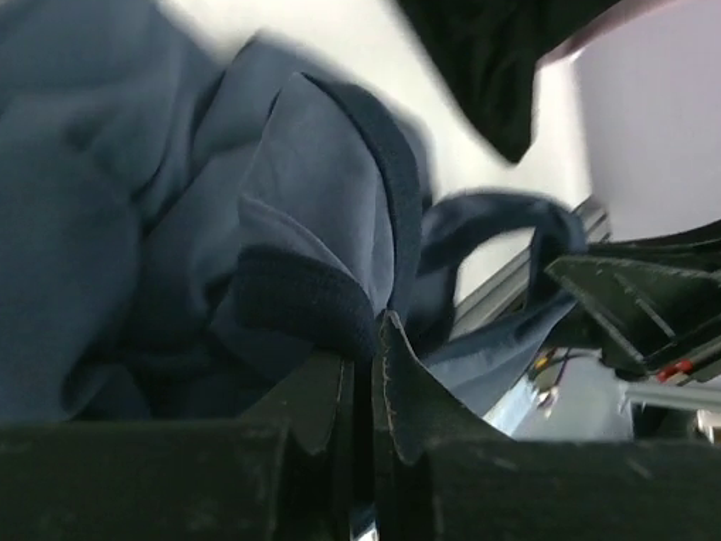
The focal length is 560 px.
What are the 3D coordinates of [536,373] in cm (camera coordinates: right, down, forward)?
(19.0, 11.1, 60.1)

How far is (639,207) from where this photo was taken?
0.776 meters

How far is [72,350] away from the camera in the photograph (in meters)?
0.168

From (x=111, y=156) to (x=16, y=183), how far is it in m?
0.034

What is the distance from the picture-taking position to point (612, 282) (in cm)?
31.2

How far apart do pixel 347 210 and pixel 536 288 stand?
22.5cm

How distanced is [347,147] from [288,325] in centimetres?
5.0

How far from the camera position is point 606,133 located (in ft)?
2.498

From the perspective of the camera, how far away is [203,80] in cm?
25.7

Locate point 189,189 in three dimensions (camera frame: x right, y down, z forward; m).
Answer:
(-0.066, -0.032, 0.213)

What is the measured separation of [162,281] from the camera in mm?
201

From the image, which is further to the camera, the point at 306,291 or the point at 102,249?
the point at 102,249

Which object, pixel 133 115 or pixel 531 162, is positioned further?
pixel 531 162

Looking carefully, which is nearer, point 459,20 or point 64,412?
point 64,412

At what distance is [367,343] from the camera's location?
114 millimetres

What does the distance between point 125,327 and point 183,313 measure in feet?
0.067

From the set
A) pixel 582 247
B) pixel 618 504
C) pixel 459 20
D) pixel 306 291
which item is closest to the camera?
pixel 618 504

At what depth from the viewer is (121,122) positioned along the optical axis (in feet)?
0.595

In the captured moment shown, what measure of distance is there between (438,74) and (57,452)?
18.43 inches

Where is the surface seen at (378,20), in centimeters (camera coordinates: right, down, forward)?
(1.3, -18.3, 39.7)

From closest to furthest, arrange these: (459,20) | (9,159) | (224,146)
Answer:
(9,159), (224,146), (459,20)

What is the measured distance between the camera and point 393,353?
10.9 cm
